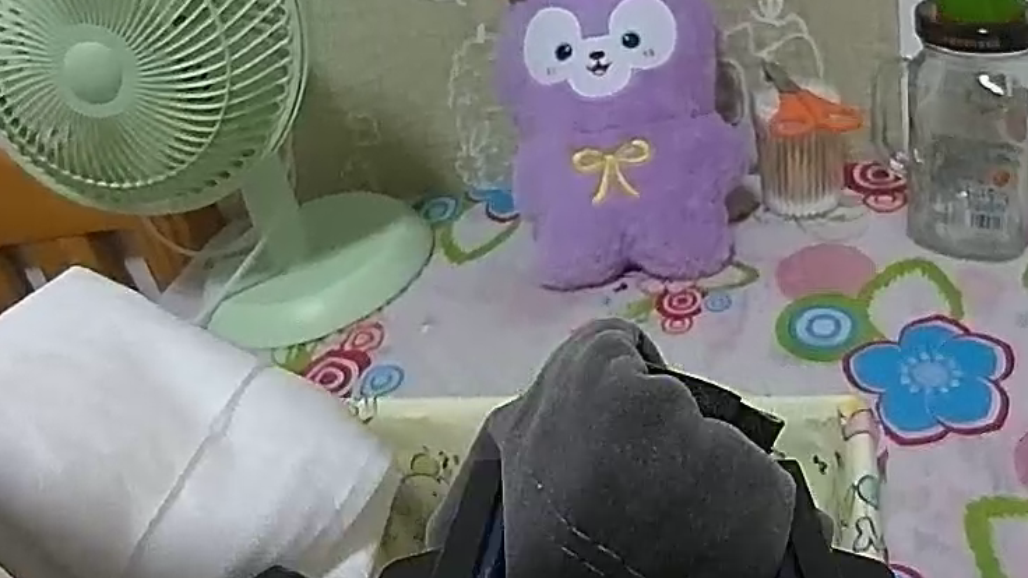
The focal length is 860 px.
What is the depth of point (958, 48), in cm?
40.4
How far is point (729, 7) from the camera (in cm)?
54.6
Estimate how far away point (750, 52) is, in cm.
56.1
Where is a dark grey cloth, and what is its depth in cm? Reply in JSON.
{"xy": [651, 513], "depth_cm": 8.8}
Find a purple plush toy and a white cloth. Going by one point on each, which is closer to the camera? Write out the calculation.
Purple plush toy: pixel (627, 161), depth ~ 47.3 cm
White cloth: pixel (123, 457), depth ~ 12.8 cm
Comparison: 12.8 < 47.3
Answer: white cloth
